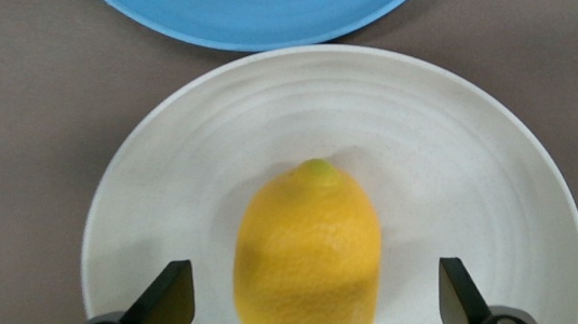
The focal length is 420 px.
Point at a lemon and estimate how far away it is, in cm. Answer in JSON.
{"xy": [306, 266], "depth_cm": 15.6}
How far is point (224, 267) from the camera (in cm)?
20.9
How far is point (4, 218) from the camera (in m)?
0.215
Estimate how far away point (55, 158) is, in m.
0.207
